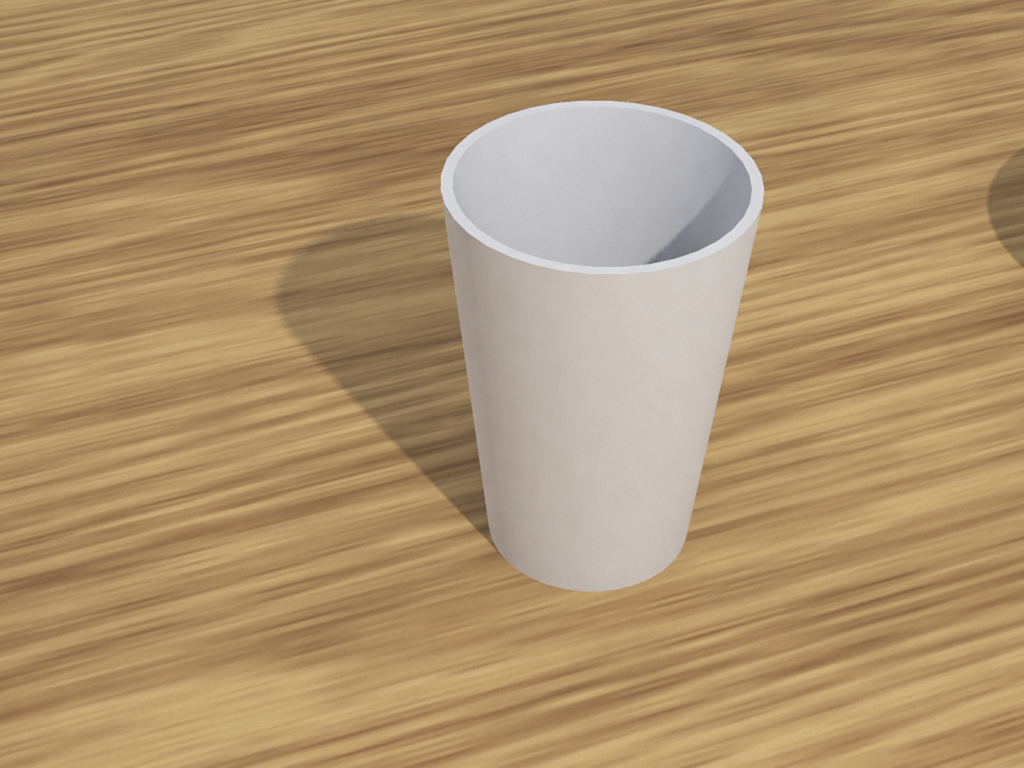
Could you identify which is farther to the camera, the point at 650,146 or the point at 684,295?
the point at 650,146

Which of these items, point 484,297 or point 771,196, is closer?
point 484,297

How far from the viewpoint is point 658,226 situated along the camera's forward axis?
0.55 m

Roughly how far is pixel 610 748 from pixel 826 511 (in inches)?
4.41

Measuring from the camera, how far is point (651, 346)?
488 millimetres

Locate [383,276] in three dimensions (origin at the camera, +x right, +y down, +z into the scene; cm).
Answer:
(-4.3, -3.6, 66.9)

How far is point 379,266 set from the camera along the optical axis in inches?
26.50

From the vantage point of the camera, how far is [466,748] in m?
0.51

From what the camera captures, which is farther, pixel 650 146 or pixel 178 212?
pixel 178 212

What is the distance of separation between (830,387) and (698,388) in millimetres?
124

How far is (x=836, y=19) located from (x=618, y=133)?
0.31m

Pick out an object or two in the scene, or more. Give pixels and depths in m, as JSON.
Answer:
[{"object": "cup", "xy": [596, 342], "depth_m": 0.485}]

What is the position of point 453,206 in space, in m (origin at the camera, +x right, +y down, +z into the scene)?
(-0.014, -0.044, 0.492)

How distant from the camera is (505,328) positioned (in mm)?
493

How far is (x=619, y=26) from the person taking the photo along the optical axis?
2.654ft

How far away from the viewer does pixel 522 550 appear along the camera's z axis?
0.55 metres

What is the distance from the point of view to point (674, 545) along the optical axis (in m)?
0.55

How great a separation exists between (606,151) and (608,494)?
0.09 m
